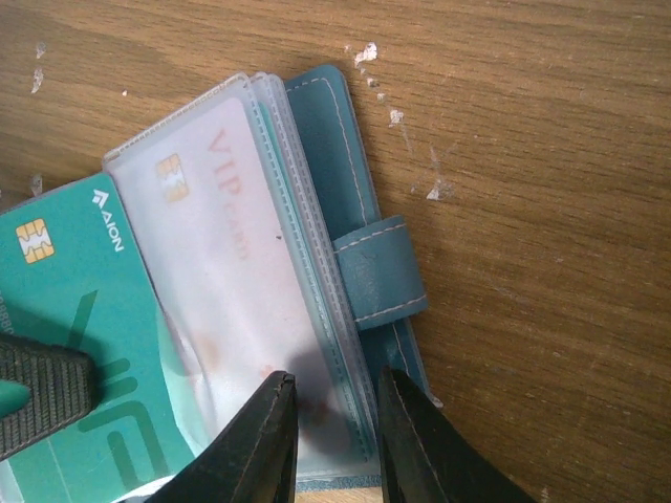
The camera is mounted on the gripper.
Query: Compute the depth of the green AION card seen at <73, 304> in camera coordinates. [centimeters] Number only.
Result: 11.3
Query: At what distance from the camera does the spot at <564, 375> appear (centimeters)? Number only.
Result: 8.7
Query: hey which is further back, the spot at <467, 101> or the spot at <442, 428>
Result: spot at <467, 101>
Query: Can you tell if the spot at <413, 351> is more than 4.9 centimetres away from the camera? (yes/no)
Result: yes
Query: From where this photo was taken, how far away is the spot at <244, 88> (centimeters)? Number only.
Result: 9.4
Query: What's the camera depth reading for the spot at <244, 17> (centimeters)? Number only.
Result: 11.6
